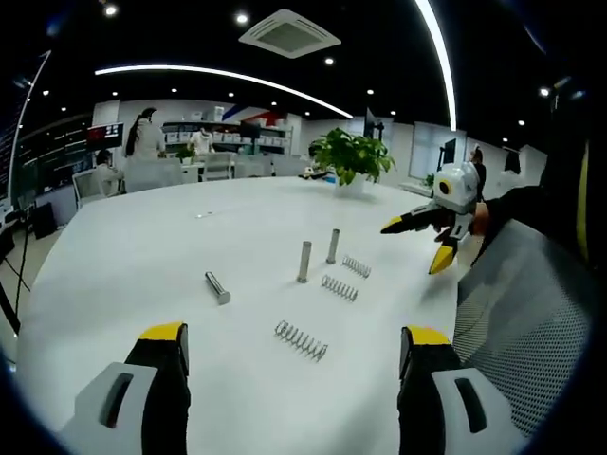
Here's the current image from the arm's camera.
depth of the point at (241, 323) (mm) = 191
the point at (418, 125) depth estimate (mm) = 4315
measured depth of the point at (291, 340) (mm) = 179
the point at (308, 341) farther than the point at (257, 362) by (mm) = 30
spatial distance the point at (401, 254) to the point at (257, 362) (mm) = 356
